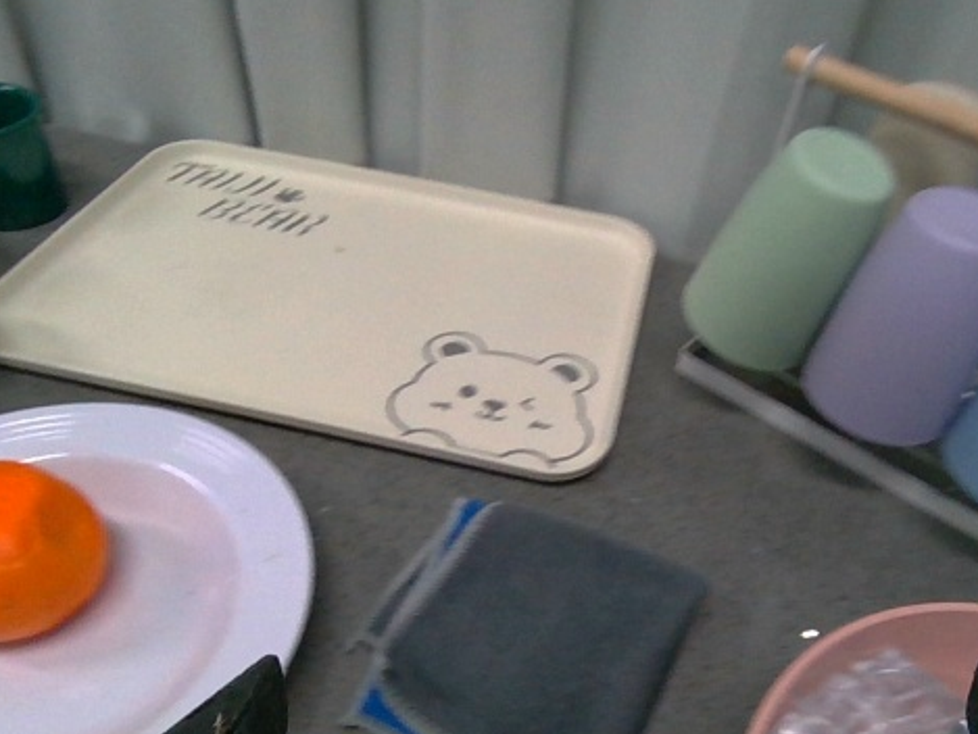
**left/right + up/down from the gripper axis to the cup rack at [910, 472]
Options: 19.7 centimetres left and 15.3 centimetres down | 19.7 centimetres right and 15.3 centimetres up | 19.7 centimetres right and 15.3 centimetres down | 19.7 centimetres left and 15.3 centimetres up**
19.7 centimetres right and 15.3 centimetres down

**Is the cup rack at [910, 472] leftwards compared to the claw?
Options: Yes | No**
No

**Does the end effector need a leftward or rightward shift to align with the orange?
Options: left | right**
left

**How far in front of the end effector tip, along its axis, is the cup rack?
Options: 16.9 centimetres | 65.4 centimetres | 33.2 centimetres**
33.2 centimetres

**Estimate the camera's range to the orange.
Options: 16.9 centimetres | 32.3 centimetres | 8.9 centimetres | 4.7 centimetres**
32.3 centimetres

